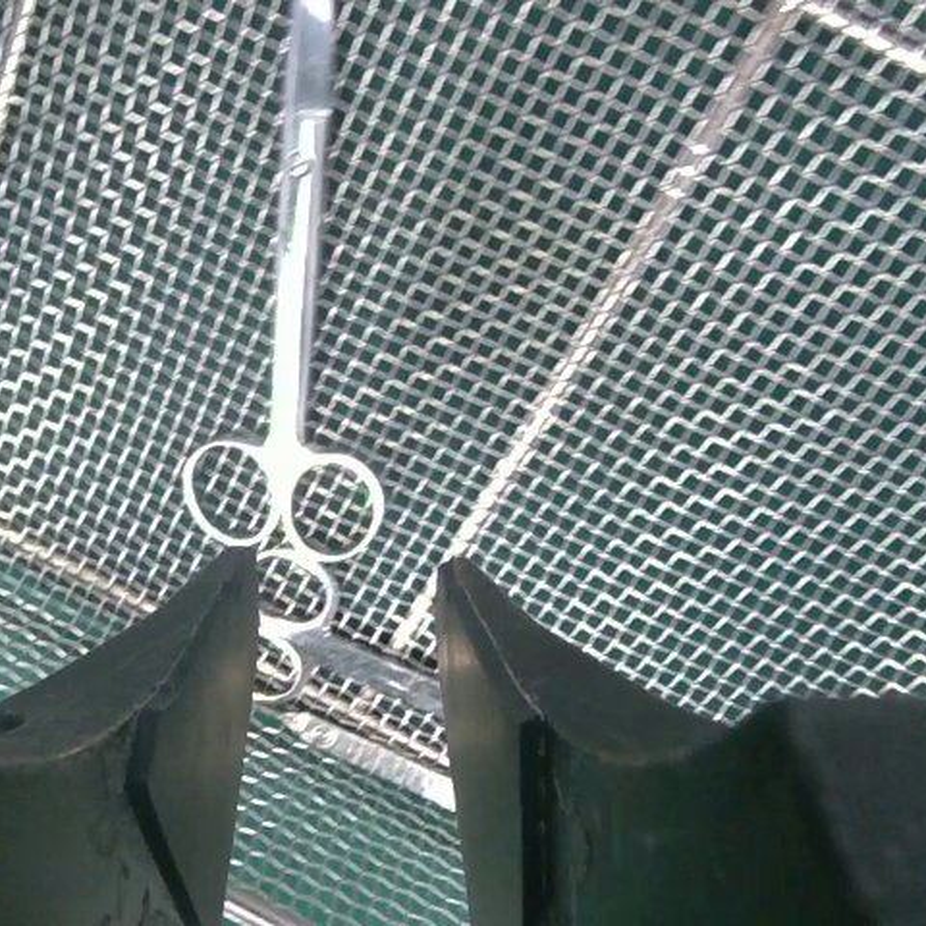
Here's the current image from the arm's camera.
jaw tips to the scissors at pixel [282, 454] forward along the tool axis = 6.5 centimeters
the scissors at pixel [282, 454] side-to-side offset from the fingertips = left by 1.7 centimeters
